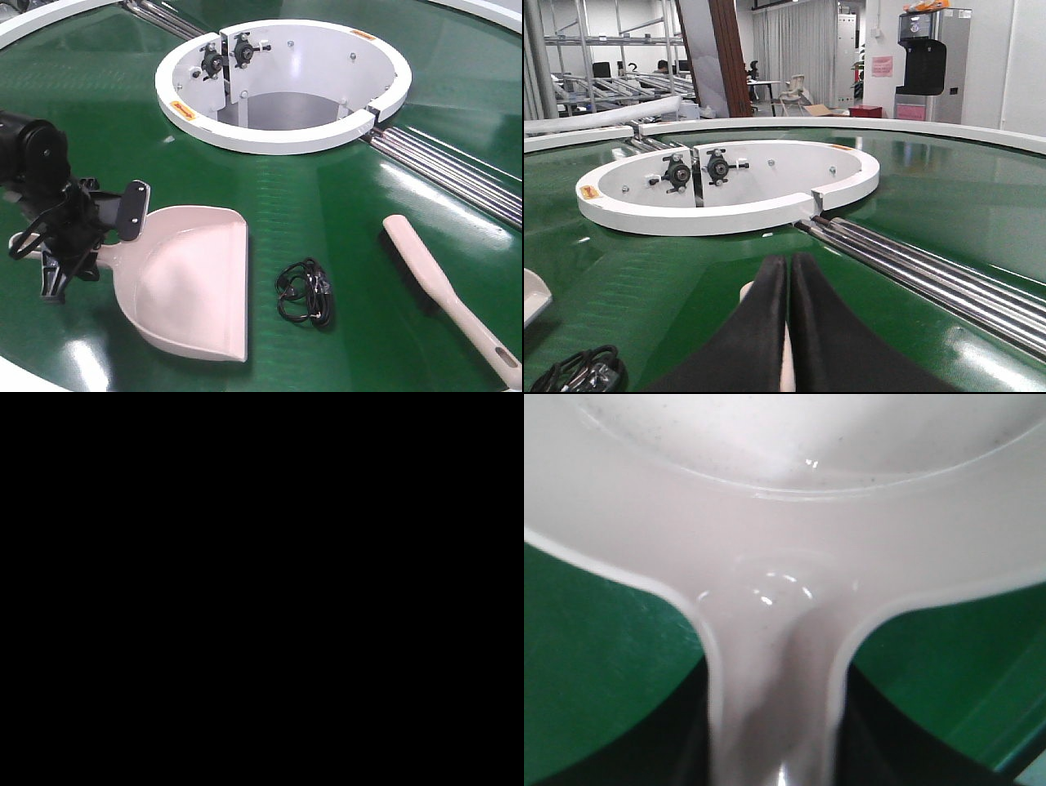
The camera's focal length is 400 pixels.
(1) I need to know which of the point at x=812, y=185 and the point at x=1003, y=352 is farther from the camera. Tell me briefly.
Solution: The point at x=812, y=185 is further away.
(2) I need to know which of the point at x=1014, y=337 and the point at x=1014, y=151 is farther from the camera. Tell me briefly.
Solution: The point at x=1014, y=151 is further away.
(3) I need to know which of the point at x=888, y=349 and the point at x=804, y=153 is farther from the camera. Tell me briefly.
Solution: The point at x=804, y=153 is further away.
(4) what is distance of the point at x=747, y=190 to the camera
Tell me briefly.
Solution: Approximately 117.8 centimeters.
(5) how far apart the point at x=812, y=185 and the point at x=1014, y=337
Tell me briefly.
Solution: Roughly 75.6 centimeters.
